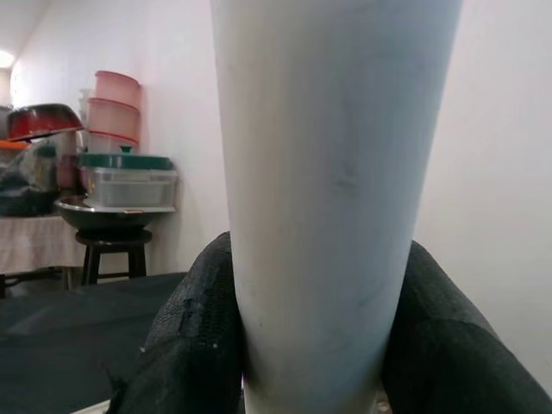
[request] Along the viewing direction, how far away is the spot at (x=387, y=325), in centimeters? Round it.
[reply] roughly 6 cm
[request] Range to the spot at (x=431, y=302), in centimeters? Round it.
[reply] roughly 6 cm
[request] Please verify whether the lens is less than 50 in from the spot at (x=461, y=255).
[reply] yes
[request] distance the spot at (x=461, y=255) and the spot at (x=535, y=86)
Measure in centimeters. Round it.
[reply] roughly 29 cm
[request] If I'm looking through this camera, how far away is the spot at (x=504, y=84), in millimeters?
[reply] roughly 562 mm
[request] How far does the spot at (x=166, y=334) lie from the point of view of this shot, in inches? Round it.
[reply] roughly 2 in
